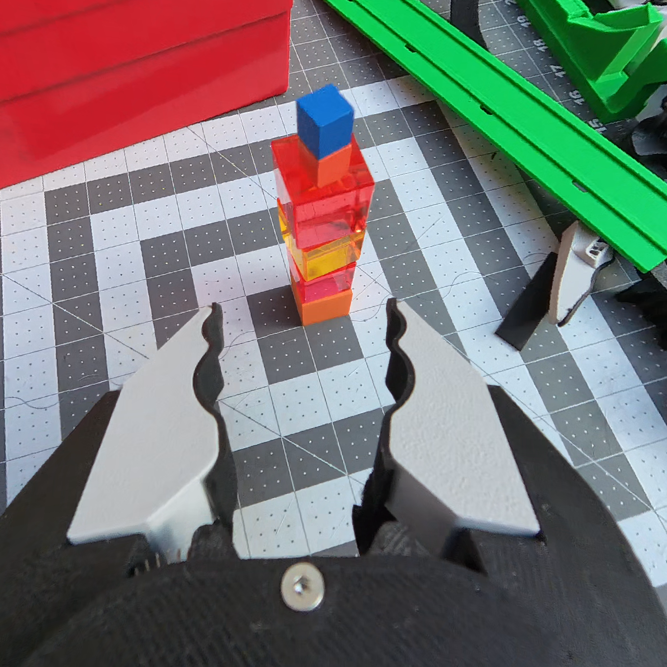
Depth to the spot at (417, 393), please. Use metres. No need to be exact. 0.09m
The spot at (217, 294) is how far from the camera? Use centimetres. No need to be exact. 19cm
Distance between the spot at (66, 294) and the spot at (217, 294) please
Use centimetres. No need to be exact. 8cm
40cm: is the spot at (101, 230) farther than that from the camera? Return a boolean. false
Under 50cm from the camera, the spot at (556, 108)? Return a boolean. true
